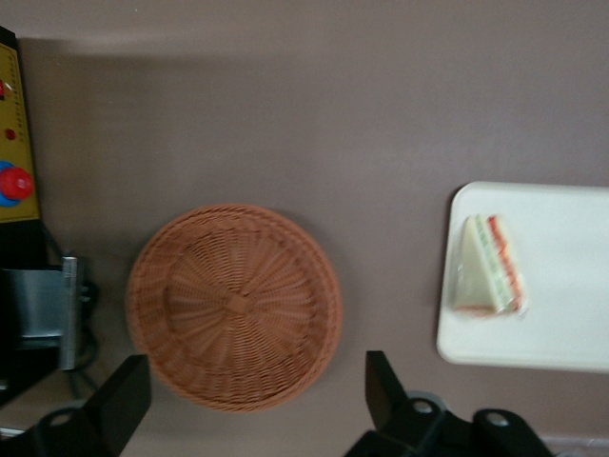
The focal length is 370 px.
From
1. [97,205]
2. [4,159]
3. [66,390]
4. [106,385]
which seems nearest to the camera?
[106,385]

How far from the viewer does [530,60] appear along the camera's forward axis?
49.5cm

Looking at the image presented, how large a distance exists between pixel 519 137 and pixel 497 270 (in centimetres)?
18.7

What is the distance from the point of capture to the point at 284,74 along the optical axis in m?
0.505

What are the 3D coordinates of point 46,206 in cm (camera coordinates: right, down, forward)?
(-38.1, -4.0, 53.6)

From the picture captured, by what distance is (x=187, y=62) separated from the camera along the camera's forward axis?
50.6 centimetres

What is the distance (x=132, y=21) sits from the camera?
50.1 centimetres

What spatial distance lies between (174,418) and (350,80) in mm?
573

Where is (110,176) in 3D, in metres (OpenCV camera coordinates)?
(-0.283, -0.082, 0.529)

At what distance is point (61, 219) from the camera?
1.766 feet

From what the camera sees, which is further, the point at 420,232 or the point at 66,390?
the point at 66,390

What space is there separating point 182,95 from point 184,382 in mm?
404

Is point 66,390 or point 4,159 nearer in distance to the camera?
point 4,159

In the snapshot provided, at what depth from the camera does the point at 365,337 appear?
55.3 cm

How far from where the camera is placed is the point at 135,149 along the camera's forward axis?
523mm

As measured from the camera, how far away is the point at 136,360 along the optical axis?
137mm

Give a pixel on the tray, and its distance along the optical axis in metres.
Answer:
[561, 324], 0.542 metres

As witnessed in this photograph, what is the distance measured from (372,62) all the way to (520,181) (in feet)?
0.868
